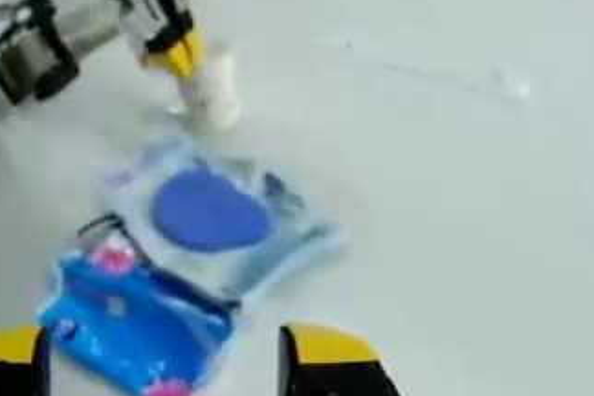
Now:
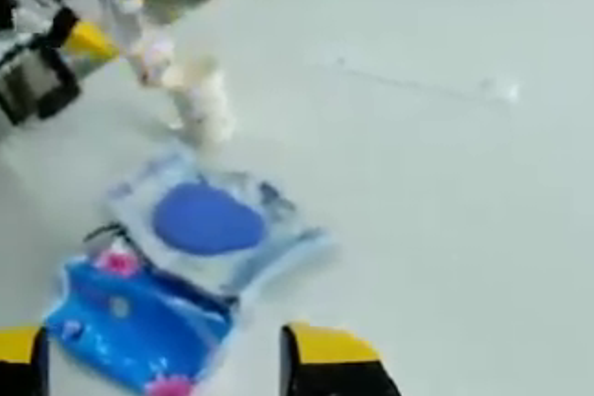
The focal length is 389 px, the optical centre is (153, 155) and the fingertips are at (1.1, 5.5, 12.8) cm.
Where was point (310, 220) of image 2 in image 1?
[319, 216]
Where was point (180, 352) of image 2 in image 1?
[178, 356]
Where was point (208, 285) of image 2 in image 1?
[208, 285]
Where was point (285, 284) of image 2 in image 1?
[291, 284]
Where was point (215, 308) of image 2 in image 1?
[215, 311]
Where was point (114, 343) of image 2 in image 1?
[110, 344]
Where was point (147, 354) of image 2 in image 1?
[144, 357]
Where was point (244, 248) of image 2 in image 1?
[247, 245]
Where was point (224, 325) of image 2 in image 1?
[224, 329]
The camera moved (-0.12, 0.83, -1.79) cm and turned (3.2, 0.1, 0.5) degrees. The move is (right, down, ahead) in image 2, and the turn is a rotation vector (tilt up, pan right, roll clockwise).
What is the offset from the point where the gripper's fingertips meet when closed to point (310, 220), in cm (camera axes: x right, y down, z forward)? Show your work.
Match in image 1: (319, 216)
Lens distortion: large, but it mostly cancels out here
Corrected for the turn = (319, 216) rotated by (-3.2, -0.1, -0.5) degrees = (321, 237)
Disparity in y = 237 - 220 = 17 px
Pixels from centre = 237 - 155 = 82 px
Depth = (focal length · move down - pixels from centre · move ahead) / disparity = (389 · 0.83 - 82 · (-1.79)) / 17 = (322.87 - (-146.78)) / 17 = 469.65 / 17 = 27.6 cm
Right of the camera ≈ 12.0 cm
Down from the camera ≈ 5.0 cm
From the fingertips = (right, down, depth) - fingertips = (12.0, 5.0, 27.6) - (1.1, 5.5, 12.8) = (10.9, -0.5, 14.8) cm
Is that point where the fingertips would close? no
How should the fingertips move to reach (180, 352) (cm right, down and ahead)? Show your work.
Match in image 1: (178, 356)
Lens distortion: large, but it mostly cancels out here
Corrected for the turn = (178, 356) rotated by (-3.2, -0.1, -0.5) degrees = (180, 384)
Disparity in y = 384 - 352 = 32 px
Pixels from centre = 384 - 155 = 229 px
Depth = (focal length · move down - pixels from centre · move ahead) / disparity = (389 · 0.83 - 229 · (-1.79)) / 32 = (322.87 - (-409.91)) / 32 = 732.78 / 32 = 22.9 cm
Right of the camera ≈ 1.8 cm
Down from the camera ≈ 12.8 cm
From the fingertips = (right, down, depth) - fingertips = (1.8, 12.8, 22.9) - (1.1, 5.5, 12.8) = (0.7, 7.3, 10.1) cm
Is that point where the fingertips would close? no
